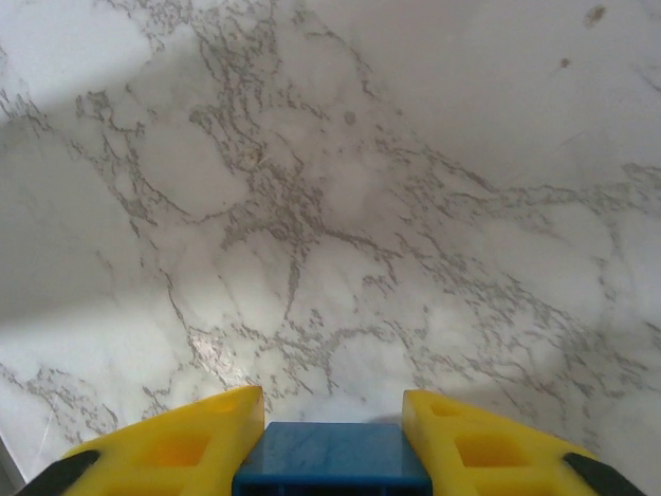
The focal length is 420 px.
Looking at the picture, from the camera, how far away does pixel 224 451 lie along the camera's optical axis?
0.214ft

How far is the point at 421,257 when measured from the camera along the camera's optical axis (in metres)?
0.11

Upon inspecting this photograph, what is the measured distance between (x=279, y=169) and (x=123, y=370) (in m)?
0.07

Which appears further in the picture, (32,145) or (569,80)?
(32,145)

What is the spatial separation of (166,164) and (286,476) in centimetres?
9.8

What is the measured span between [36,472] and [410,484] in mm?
115

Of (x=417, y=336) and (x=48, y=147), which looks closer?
(x=417, y=336)

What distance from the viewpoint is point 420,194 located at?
116mm

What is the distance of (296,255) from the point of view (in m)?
0.12

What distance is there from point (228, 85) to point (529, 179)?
93 mm

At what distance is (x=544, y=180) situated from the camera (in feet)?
0.37

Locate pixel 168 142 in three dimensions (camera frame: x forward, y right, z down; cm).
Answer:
(12.9, -5.0, -3.3)

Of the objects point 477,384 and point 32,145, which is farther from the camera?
point 32,145

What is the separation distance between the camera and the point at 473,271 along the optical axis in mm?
111

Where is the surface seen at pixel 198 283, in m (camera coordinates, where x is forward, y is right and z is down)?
(0.121, -0.038, 0.010)

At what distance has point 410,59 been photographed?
12.2 centimetres

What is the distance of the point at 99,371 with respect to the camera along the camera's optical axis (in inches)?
4.77

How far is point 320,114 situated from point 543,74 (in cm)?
6.3

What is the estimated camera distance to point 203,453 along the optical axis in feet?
0.22

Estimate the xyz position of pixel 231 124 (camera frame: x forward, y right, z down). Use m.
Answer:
(0.127, -0.030, -0.038)

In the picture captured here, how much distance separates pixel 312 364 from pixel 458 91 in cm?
8.7
